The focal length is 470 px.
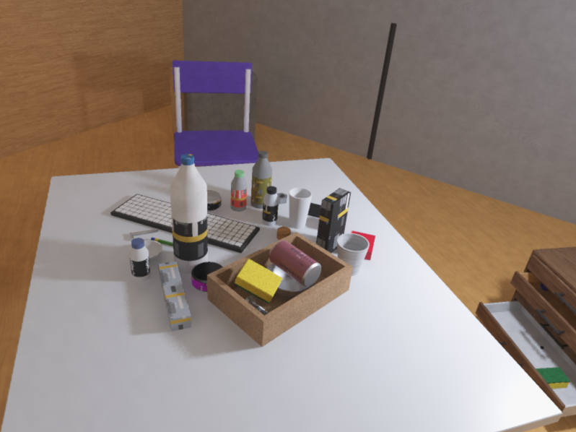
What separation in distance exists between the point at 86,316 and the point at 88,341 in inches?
3.07

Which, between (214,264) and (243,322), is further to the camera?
(214,264)

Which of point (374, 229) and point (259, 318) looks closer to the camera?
point (259, 318)

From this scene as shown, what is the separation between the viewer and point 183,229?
1151 mm

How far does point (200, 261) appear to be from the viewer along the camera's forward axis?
1.215 metres

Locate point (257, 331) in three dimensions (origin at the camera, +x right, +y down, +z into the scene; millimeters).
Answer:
(-67, 250, 1020)

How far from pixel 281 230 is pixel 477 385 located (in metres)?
0.657

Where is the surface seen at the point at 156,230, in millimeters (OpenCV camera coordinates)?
(-382, 43, 1363)

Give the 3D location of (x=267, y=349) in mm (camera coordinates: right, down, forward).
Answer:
(-45, 290, 1023)

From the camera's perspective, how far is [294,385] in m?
0.948

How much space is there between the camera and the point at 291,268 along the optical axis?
1124mm

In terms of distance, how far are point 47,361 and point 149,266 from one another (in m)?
0.315

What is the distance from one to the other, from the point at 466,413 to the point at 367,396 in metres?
0.196

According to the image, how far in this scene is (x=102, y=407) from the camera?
87.3cm

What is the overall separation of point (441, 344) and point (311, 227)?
53.8cm

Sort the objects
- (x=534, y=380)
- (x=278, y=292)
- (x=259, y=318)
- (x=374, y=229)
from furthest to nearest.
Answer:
(x=534, y=380), (x=374, y=229), (x=278, y=292), (x=259, y=318)

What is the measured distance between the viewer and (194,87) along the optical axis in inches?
100.40

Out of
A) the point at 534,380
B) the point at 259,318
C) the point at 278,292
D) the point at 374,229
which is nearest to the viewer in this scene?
the point at 259,318

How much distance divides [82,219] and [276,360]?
76.7cm

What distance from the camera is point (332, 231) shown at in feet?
4.243

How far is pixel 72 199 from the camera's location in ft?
4.881

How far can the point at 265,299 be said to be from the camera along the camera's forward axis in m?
1.088
